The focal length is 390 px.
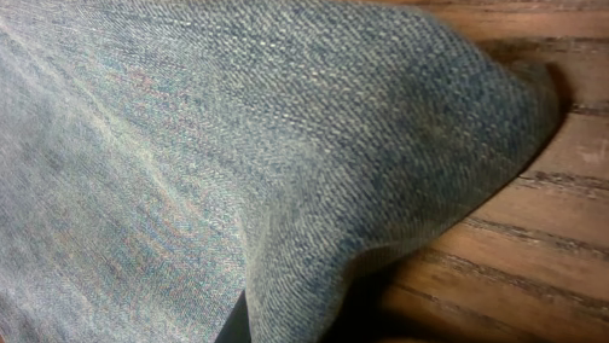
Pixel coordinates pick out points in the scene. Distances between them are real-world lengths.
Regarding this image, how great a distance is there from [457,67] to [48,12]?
0.471 feet

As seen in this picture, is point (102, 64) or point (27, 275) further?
point (27, 275)

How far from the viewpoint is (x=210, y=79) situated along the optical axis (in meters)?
0.098

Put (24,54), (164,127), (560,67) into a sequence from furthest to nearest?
1. (24,54)
2. (164,127)
3. (560,67)

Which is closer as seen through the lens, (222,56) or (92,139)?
(222,56)

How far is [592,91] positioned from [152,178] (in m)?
0.113

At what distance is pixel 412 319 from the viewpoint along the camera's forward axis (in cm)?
8.3

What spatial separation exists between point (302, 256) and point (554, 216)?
4.2 centimetres

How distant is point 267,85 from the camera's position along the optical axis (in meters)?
0.087

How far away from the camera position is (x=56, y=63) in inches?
5.83

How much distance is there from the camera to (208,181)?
0.108 m

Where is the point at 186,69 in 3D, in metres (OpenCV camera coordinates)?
(-0.032, -0.027, 0.102)

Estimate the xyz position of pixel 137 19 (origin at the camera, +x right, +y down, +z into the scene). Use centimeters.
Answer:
(-4.8, -4.4, 10.9)

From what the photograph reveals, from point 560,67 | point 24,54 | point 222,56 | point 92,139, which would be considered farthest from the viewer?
point 24,54

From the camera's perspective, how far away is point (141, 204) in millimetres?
128

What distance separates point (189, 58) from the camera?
0.101 metres

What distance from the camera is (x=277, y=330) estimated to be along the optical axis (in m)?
0.070

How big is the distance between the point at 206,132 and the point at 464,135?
6.5 centimetres

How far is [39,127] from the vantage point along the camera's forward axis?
0.584 ft

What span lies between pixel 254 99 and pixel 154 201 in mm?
57

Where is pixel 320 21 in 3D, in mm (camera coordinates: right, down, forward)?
(3, -30, 78)
